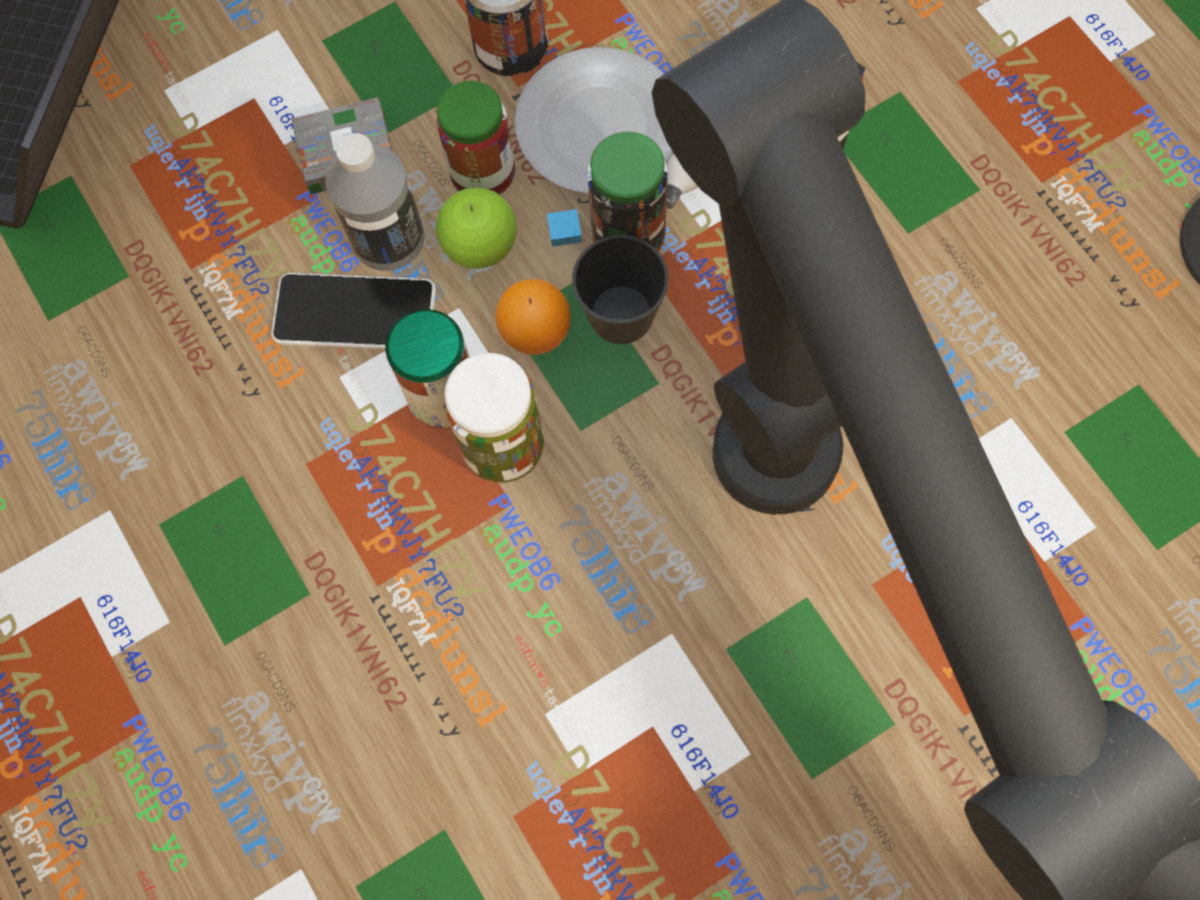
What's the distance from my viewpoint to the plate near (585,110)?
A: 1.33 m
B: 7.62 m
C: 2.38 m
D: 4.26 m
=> A
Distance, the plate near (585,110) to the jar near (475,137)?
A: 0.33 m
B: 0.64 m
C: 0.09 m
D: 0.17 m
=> D
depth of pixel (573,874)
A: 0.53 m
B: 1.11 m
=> B
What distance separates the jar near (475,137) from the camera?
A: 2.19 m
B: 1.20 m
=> B
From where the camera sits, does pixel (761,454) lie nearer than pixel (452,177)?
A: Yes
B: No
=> A
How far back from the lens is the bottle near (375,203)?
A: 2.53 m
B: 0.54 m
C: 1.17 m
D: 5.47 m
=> C
